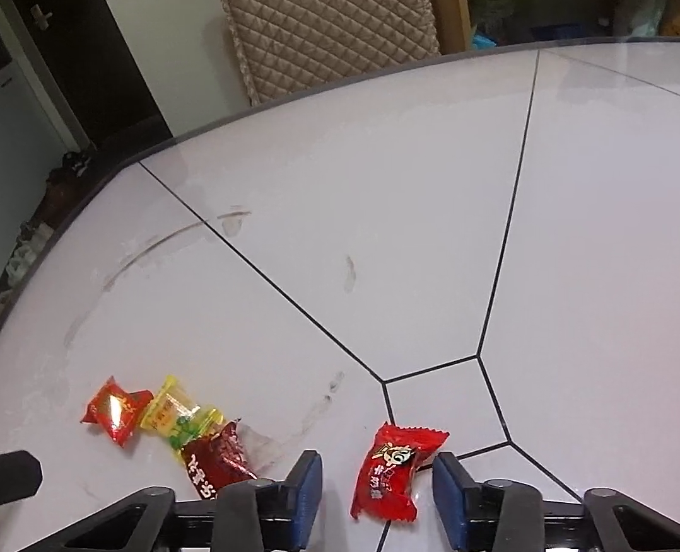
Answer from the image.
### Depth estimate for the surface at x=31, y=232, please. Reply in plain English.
Roughly 206.9 centimeters.

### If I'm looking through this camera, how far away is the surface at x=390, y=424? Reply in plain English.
I'd say 19.6 centimeters.

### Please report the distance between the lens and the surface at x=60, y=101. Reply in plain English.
Around 248.2 centimeters.

